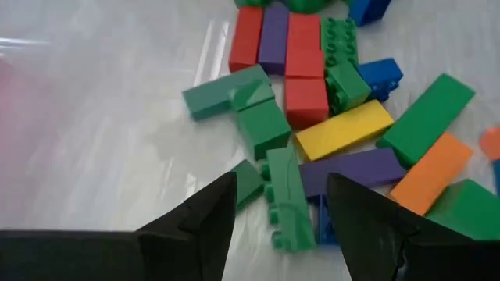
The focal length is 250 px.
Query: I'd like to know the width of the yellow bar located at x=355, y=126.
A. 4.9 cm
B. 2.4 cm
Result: B
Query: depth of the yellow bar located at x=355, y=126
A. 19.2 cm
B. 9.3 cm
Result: A
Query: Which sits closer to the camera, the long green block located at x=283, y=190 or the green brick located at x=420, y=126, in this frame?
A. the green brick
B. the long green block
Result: B
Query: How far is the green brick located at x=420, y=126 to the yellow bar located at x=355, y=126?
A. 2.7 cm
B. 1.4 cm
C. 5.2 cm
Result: C
